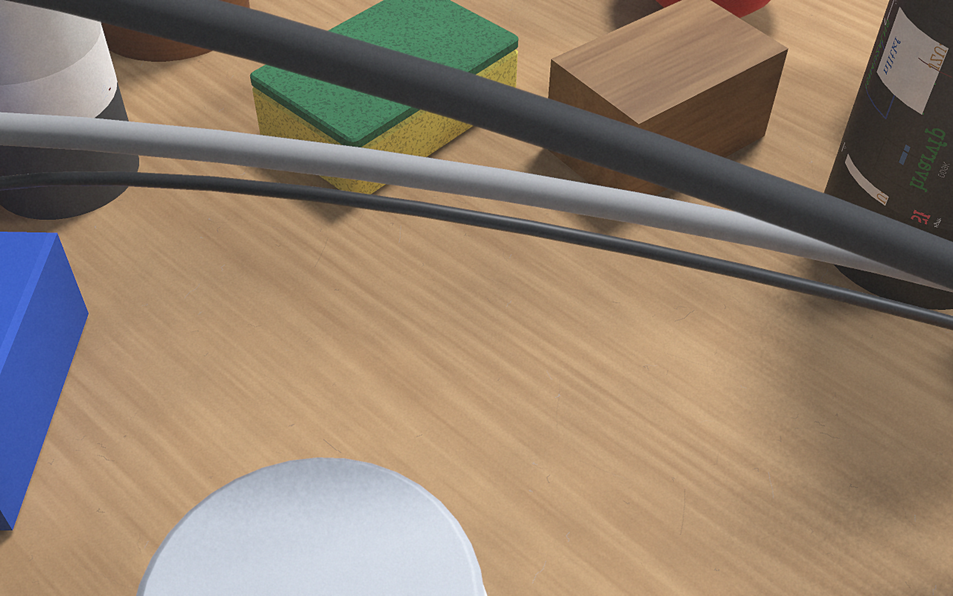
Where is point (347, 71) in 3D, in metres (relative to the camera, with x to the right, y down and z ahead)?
(-0.022, -0.038, 0.180)

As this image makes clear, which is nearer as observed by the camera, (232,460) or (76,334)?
(232,460)

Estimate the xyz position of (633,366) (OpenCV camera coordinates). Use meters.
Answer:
(0.056, 0.024, 0.376)

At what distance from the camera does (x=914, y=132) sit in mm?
351

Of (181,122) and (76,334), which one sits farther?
(181,122)

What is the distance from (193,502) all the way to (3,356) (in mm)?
73

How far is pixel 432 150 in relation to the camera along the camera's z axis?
1.476 feet

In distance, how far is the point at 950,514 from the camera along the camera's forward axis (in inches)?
13.26

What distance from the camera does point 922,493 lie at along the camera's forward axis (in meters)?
0.342

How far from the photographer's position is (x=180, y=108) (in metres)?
0.472

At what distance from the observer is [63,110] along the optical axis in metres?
0.391

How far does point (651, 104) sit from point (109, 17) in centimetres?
26.1

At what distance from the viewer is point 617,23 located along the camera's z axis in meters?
0.522

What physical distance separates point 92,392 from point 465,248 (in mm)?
147

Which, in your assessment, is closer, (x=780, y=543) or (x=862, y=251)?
(x=862, y=251)

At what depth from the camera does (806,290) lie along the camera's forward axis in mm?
225

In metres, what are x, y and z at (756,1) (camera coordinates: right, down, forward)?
(0.130, -0.138, 0.493)

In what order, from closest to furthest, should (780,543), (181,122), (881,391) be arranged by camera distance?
(780,543) → (881,391) → (181,122)

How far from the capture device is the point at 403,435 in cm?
35.5

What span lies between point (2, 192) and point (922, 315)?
343 millimetres

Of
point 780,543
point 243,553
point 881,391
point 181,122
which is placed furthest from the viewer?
point 181,122

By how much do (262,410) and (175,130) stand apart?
5.94 inches

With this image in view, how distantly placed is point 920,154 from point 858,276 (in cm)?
6.2
